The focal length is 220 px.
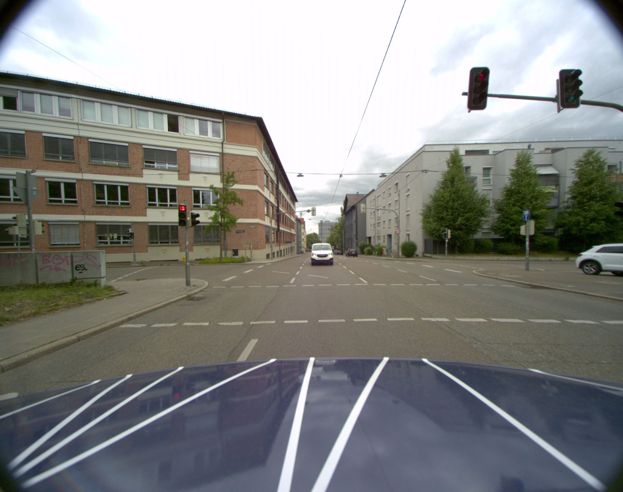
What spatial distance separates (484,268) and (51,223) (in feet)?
114

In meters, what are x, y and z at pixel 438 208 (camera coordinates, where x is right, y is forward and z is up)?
(13.62, 23.73, 4.37)

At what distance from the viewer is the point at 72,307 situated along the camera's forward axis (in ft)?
19.2

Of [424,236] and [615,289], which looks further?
[424,236]

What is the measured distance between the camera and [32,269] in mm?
7260

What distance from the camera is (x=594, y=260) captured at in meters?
10.8

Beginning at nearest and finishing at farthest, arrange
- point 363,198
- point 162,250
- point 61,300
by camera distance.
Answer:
point 61,300 → point 162,250 → point 363,198

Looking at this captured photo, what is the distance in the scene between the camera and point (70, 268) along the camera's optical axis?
7.68m

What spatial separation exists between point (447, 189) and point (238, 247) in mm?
23313

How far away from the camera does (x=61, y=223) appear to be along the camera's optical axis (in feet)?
61.9

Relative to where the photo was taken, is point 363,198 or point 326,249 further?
point 363,198

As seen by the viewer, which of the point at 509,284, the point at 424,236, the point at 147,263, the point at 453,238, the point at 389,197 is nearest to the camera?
the point at 509,284

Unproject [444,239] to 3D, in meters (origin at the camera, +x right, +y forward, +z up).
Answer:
(13.87, 23.02, 0.92)

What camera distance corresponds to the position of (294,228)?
216 ft

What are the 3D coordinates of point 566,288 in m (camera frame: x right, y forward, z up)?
(9.45, 8.14, -1.48)

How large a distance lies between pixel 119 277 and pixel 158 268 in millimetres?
4600

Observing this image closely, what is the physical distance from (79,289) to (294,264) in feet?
46.4

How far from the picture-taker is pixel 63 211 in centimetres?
1888

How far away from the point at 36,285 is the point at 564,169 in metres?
44.9

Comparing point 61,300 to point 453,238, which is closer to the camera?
point 61,300

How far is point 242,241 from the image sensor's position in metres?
24.1

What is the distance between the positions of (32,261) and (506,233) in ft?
110

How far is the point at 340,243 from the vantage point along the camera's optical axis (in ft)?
259
